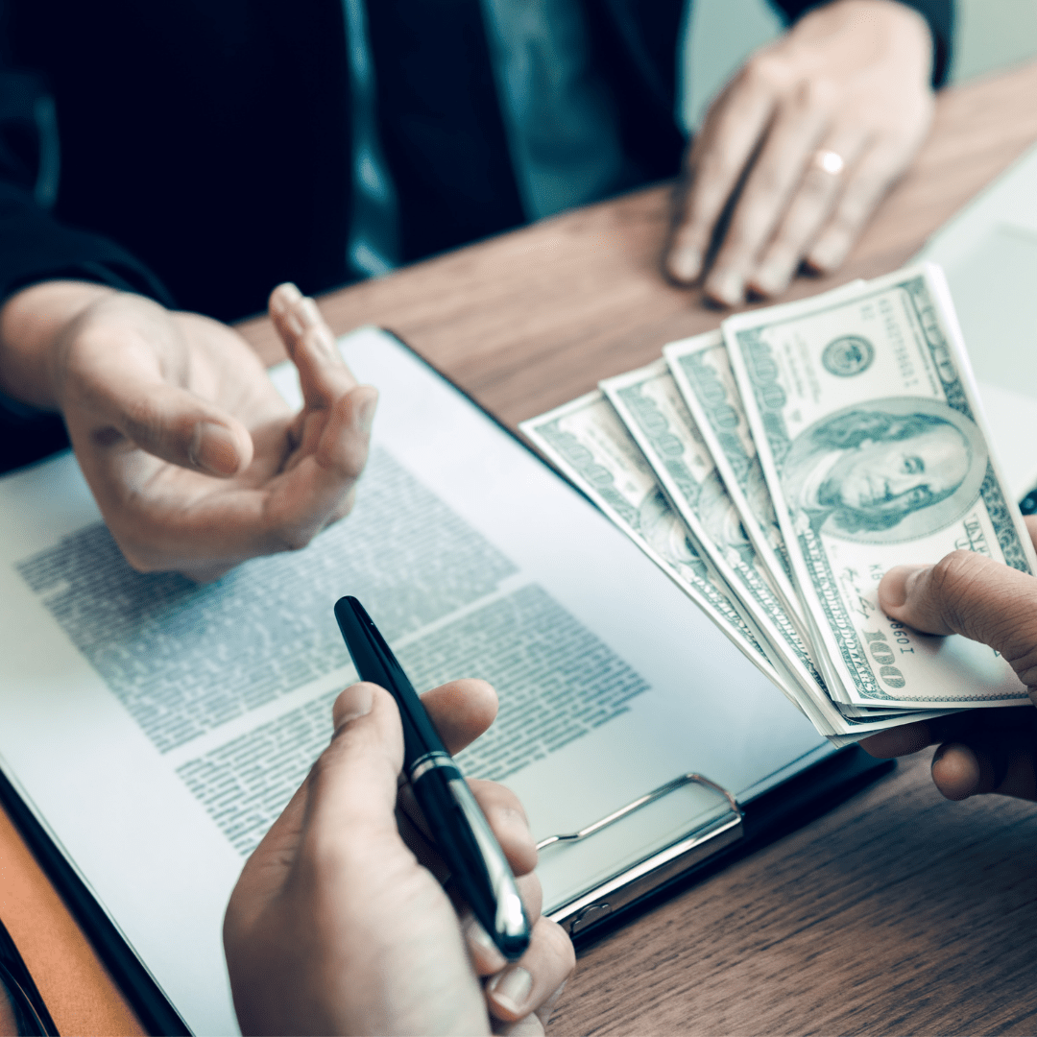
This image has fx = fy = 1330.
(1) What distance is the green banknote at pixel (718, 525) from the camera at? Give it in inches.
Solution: 17.4 in
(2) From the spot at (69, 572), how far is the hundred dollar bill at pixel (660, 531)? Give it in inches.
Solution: 8.2 in
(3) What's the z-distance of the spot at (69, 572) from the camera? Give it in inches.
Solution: 18.5 in
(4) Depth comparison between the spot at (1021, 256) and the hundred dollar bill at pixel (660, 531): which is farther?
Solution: the spot at (1021, 256)
